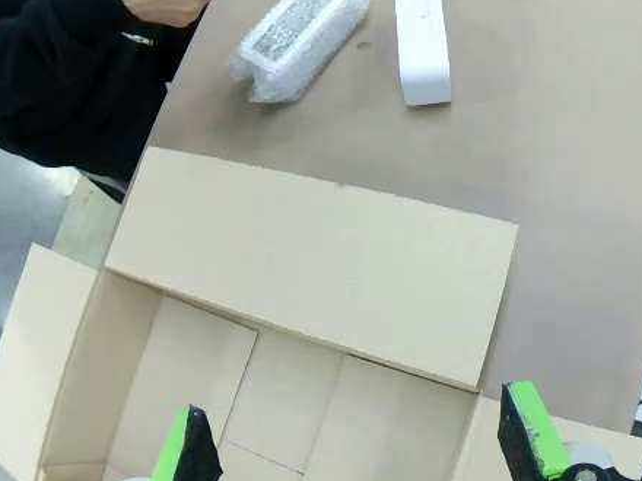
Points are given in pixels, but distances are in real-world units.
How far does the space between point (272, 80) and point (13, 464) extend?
48.7 centimetres

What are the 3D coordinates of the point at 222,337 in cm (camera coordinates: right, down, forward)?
(-10.0, 9.8, 52.1)

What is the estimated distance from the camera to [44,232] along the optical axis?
1864 millimetres

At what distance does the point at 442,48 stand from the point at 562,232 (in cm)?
20.8

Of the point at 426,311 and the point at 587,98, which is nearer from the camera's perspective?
the point at 426,311

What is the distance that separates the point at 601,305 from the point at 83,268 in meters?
0.487

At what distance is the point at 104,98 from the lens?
0.716m

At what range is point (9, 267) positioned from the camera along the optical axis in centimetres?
187.6

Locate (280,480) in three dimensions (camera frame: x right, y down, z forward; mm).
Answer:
(-38, 227, 464)

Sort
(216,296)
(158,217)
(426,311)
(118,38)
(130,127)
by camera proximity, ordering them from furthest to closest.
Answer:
(130,127) > (118,38) > (158,217) > (216,296) > (426,311)

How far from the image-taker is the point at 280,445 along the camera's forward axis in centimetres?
47.4

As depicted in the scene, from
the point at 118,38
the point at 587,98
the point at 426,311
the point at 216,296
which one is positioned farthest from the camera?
the point at 118,38

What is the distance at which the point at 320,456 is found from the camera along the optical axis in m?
0.460

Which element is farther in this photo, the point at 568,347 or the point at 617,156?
the point at 617,156

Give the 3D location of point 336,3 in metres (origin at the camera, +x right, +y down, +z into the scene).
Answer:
(0.017, -0.263, 0.547)

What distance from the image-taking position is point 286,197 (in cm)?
42.5

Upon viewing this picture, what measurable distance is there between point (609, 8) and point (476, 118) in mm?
228

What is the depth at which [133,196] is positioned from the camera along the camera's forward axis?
471 mm

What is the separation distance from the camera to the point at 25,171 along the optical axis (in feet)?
6.579

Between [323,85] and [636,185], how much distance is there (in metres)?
0.354

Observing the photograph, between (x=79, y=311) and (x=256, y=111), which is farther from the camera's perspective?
(x=256, y=111)

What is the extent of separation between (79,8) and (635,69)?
559 millimetres

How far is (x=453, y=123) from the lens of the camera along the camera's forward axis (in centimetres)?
52.4
